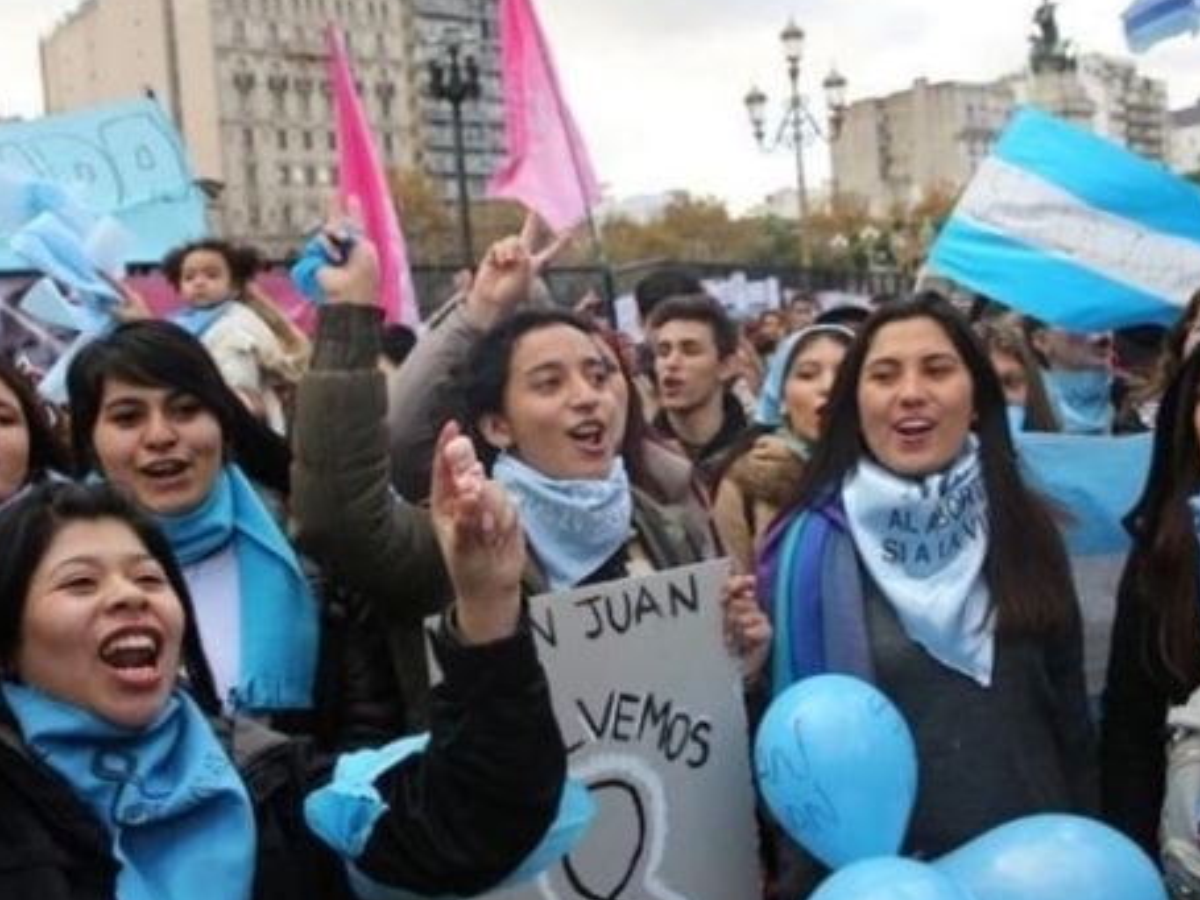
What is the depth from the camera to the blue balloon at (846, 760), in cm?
245.1
